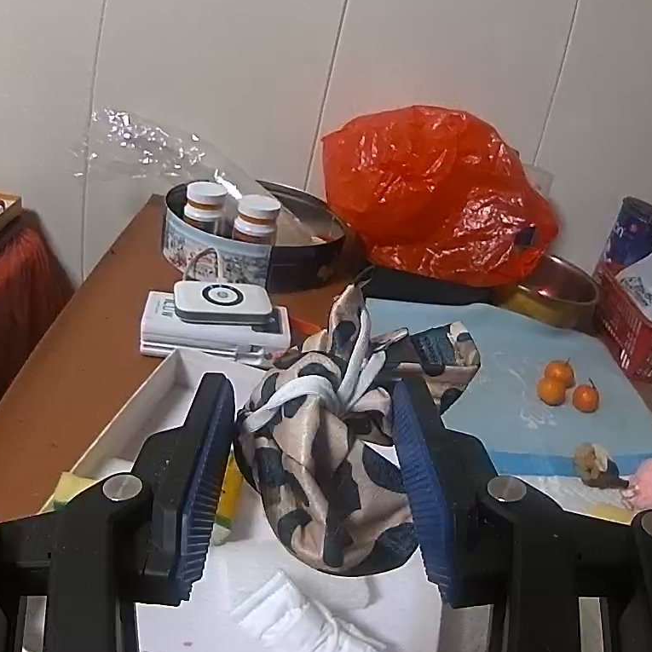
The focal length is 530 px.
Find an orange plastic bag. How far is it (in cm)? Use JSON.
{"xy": [428, 184], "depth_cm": 64.3}
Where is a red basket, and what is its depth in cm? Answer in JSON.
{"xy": [646, 349], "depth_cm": 61.8}
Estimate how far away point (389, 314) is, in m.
0.65
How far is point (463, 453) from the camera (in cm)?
8.5
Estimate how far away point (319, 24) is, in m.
0.78
